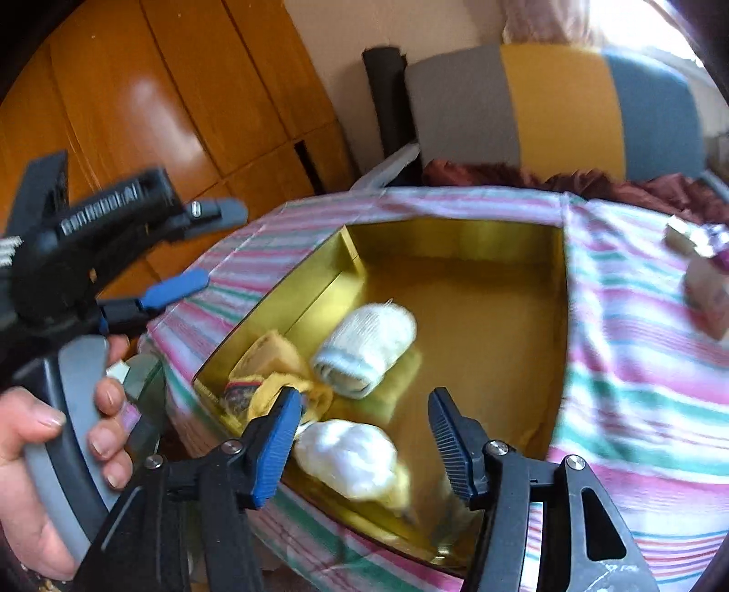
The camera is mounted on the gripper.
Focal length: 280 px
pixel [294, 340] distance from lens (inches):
12
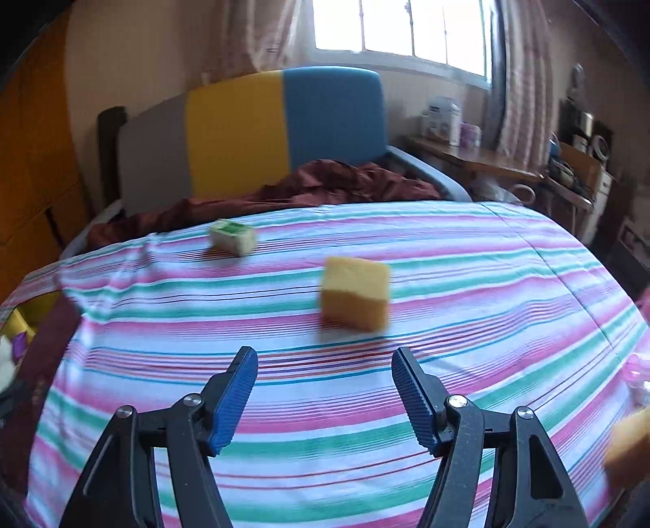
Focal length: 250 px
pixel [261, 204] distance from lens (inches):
17
